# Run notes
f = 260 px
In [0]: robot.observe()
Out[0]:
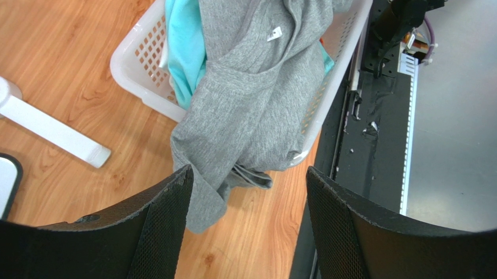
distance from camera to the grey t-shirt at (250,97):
0.255 meters
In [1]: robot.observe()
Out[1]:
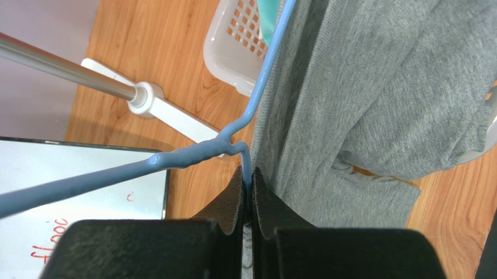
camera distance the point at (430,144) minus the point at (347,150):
-0.033 meters
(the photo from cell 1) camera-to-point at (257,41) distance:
0.320 meters
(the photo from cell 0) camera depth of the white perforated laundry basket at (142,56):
0.341 meters
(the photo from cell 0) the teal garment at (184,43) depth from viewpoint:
0.328 meters
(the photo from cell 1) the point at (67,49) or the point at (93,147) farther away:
The point at (67,49)
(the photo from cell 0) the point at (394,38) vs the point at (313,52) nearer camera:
The point at (313,52)
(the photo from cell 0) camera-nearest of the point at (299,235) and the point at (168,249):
The point at (168,249)
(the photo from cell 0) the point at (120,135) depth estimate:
0.385 meters
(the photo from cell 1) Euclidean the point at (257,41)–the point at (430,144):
0.227 meters
